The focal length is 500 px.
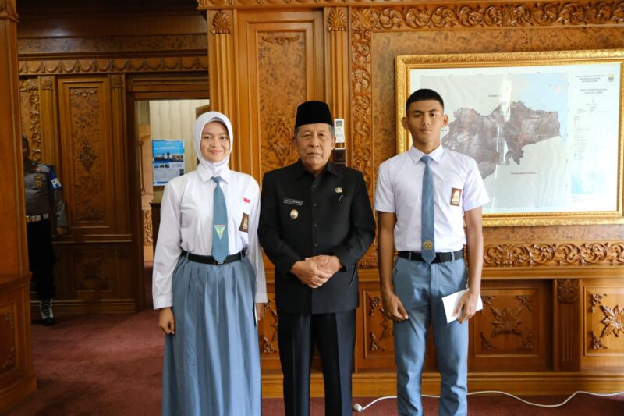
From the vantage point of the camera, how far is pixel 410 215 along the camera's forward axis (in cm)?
216

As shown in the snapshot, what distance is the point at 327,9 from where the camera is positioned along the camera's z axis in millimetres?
2979

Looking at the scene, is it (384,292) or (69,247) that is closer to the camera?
(384,292)

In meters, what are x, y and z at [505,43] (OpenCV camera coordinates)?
(1.16, -0.99, 3.01)

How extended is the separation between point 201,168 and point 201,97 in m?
3.34

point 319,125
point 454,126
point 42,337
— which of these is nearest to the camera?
point 319,125

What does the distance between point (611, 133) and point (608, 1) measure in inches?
30.2

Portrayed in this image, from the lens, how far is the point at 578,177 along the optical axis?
3.04 metres

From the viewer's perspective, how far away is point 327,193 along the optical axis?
6.89 feet

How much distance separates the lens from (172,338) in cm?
207

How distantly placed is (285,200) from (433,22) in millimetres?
1625

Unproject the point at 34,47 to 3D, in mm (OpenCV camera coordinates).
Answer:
(-2838, -1645, 5141)

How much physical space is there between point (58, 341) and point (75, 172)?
177cm

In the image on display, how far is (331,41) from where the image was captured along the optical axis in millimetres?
2990

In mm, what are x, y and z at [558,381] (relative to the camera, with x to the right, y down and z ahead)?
(1522, 1071, 3105)

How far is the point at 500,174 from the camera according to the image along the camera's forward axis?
3.04 metres

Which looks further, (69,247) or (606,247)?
(69,247)

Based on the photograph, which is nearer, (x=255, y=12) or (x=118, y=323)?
(x=255, y=12)

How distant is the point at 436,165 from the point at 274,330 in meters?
1.60

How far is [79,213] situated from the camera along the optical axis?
5289 millimetres

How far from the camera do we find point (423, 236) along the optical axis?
212 cm

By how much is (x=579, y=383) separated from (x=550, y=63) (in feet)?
6.42

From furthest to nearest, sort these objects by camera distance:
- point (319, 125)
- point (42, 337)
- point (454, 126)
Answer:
1. point (42, 337)
2. point (454, 126)
3. point (319, 125)
